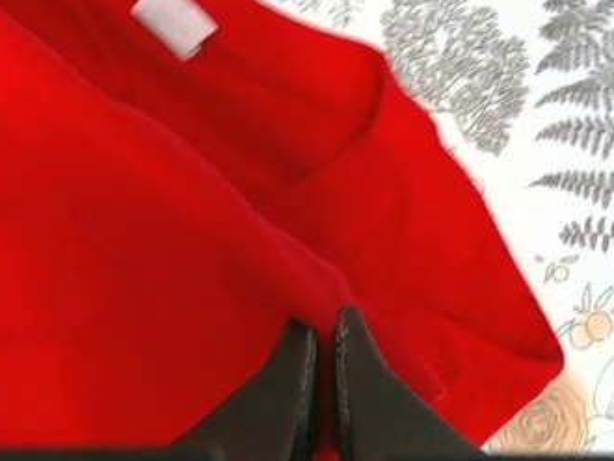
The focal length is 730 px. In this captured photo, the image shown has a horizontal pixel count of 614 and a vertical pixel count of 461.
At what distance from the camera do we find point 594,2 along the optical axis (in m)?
0.279

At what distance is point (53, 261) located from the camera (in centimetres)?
20.3

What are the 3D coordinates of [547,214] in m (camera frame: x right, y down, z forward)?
(0.091, -0.006, 0.272)

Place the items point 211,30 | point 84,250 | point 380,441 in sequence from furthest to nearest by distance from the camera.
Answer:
point 211,30, point 84,250, point 380,441

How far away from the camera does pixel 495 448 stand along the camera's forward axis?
0.868 feet

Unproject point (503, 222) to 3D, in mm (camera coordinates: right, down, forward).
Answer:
(74, -3, 271)

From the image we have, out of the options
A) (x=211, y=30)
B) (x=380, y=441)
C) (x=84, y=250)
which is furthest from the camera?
(x=211, y=30)

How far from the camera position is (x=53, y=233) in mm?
201

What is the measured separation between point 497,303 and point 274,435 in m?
0.196

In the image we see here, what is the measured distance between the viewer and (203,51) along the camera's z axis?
0.260 metres

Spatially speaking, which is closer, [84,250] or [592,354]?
[84,250]

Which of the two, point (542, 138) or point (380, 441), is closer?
point (380, 441)

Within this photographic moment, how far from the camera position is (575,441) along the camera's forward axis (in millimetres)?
266

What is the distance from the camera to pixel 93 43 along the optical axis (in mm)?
262

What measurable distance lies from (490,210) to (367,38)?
0.079 metres

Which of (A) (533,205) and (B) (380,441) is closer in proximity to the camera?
(B) (380,441)

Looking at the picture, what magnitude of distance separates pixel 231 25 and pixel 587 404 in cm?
19.1

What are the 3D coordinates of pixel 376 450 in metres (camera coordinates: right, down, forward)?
(0.007, 0.023, 0.077)

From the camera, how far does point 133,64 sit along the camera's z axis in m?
0.262

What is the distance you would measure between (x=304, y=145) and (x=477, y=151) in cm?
6.6

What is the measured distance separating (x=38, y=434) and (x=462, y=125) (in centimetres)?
17.8

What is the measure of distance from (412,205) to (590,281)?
75 mm

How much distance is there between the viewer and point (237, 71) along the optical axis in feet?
0.855
